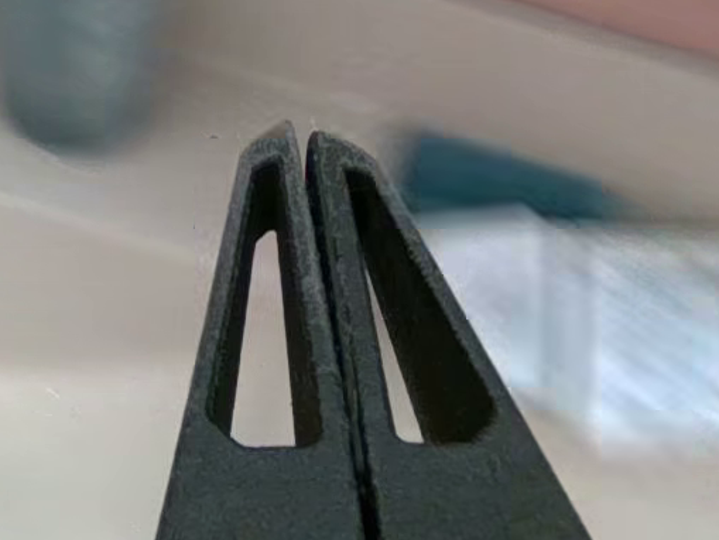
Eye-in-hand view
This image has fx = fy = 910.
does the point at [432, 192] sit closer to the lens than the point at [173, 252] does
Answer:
Nope.
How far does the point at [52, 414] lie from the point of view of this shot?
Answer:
16.5 inches.
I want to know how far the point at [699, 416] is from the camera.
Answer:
17.2 inches.
